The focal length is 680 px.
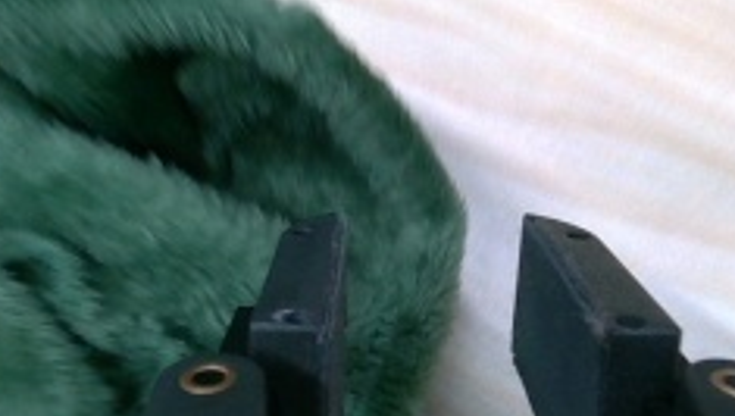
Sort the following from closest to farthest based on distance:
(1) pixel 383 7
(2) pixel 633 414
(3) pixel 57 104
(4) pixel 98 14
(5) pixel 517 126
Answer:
(2) pixel 633 414 < (4) pixel 98 14 < (3) pixel 57 104 < (5) pixel 517 126 < (1) pixel 383 7

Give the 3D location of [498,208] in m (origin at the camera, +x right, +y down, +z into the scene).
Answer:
(0.032, 0.000, 0.163)

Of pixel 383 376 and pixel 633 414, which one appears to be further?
pixel 383 376

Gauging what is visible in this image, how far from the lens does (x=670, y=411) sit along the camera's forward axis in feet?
0.23

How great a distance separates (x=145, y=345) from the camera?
4.16 inches

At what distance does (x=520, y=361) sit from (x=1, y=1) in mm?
103

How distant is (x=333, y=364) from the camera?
7.2cm

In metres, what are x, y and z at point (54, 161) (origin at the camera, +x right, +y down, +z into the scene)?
(-0.059, -0.009, 0.129)

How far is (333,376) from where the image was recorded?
2.83 inches

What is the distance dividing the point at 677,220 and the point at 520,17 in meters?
0.07

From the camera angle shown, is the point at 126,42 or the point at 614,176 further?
the point at 614,176

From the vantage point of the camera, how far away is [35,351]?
10.1 centimetres

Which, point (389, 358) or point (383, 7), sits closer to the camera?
point (389, 358)

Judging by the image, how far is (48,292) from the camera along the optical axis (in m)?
0.11

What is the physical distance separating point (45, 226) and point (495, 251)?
0.312ft

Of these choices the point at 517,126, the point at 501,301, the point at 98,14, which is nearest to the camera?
the point at 98,14

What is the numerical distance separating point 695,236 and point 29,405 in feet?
0.45

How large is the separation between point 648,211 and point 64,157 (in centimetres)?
12.7

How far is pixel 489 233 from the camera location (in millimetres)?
161

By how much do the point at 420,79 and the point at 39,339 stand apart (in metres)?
0.12

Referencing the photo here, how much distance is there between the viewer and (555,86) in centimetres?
17.7

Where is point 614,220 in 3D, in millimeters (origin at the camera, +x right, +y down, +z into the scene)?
(57, 3, 158)

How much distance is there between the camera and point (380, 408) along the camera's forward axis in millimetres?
115
